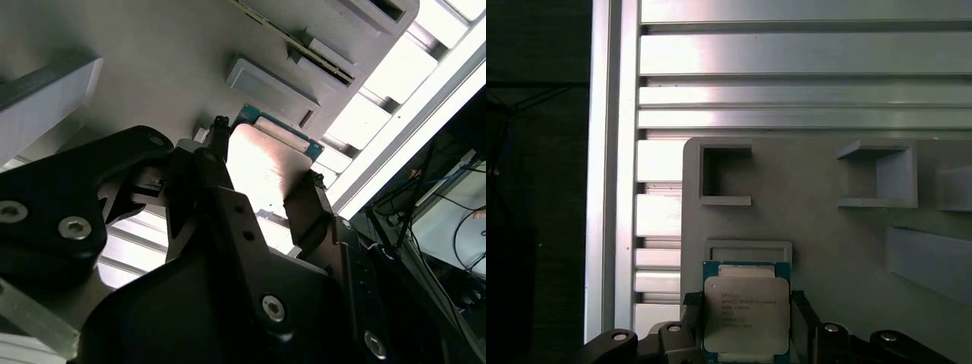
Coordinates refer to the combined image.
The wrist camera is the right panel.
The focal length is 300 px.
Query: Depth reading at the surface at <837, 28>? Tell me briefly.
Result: 8.7 in or so.
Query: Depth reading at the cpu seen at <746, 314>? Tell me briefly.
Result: 5.8 in or so.
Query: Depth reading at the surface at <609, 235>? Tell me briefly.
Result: 8.7 in or so.
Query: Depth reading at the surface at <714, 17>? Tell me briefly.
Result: 8.9 in or so.
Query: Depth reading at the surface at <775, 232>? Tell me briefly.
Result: 8.2 in or so.
